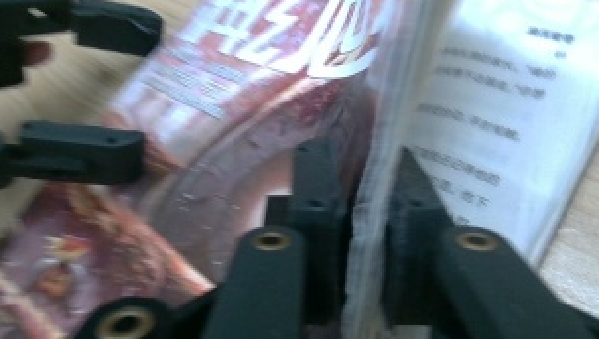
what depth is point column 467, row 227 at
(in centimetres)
It's about 7.2 centimetres away.
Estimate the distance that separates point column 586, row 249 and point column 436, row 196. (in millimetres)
Just about 55 millimetres.
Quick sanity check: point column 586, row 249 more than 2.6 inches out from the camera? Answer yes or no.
Yes
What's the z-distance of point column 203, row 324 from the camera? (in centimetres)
Maybe 6.5 centimetres.
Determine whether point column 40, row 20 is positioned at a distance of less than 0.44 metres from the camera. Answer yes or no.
Yes
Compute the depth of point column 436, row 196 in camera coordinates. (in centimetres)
I'd estimate 7.9 centimetres.
